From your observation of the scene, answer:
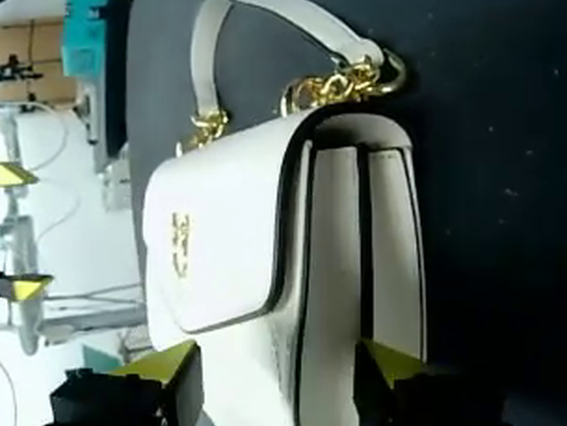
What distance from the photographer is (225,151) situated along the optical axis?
0.453ft

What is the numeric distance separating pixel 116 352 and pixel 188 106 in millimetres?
2215

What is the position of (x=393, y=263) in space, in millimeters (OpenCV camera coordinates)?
(36, 17, 124)

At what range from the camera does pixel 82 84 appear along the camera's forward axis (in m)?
1.620

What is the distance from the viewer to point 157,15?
0.447 m

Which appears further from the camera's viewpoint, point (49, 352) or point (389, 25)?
point (49, 352)

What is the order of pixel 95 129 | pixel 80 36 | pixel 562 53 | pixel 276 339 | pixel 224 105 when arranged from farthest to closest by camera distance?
1. pixel 95 129
2. pixel 80 36
3. pixel 224 105
4. pixel 276 339
5. pixel 562 53

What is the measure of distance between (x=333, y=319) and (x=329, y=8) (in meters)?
0.126

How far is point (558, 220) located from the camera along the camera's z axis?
8.3 centimetres

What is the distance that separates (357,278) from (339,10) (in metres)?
0.108

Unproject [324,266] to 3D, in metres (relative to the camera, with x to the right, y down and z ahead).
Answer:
(0.012, 0.016, 0.113)

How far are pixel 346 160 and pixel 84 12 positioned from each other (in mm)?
1444

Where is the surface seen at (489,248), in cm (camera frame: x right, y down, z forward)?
(6.0, 1.1, 10.3)

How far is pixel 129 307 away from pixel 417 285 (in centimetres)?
199.3

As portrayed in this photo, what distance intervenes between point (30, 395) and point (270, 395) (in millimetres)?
3453

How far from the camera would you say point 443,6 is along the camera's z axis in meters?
0.104

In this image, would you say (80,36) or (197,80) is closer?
(197,80)

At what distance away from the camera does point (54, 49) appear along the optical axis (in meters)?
2.600

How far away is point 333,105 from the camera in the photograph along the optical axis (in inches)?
4.42

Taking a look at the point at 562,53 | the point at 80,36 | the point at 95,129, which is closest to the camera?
the point at 562,53

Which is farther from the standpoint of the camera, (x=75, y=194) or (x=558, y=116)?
(x=75, y=194)

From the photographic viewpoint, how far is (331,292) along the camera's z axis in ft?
0.375

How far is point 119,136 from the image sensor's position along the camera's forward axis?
125.0cm
